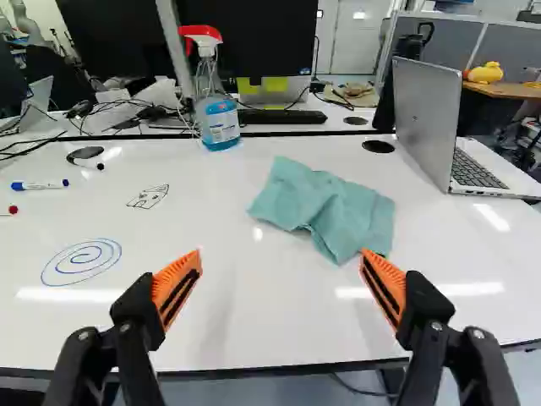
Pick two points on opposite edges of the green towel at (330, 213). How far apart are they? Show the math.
True size: about 24.3 cm
Endpoints: (267, 181), (391, 245)
Size in pixels = sqrt((391 - 267)^2 + (245 - 181)^2) = 140 px
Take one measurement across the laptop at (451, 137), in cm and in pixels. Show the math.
True size: about 37.5 cm
Endpoints: (395, 57), (493, 195)
Size in pixels = sqrt((493 - 395)^2 + (195 - 57)^2) = 169 px
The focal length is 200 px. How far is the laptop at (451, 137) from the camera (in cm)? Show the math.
Distance = focal length * true size / size in pixels = 200 * 37.5 / 169 = 44.4 cm
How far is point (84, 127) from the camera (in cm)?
63.2
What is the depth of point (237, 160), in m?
0.521
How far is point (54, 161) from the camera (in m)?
0.520
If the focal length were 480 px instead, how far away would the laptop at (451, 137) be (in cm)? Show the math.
Distance = focal length * true size / size in pixels = 480 * 37.5 / 169 = 106.5 cm
